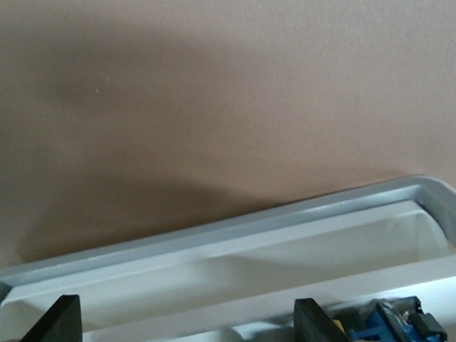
what is distance of the blue circuit board at (x=402, y=329) to the camera
Roughly is fine. Answer in a sentence.
It's roughly 14 cm from the lens.
Test item: indicate whether the blue circuit board at (x=402, y=329) is located left or right of the gripper. Tell me briefly.
Right.
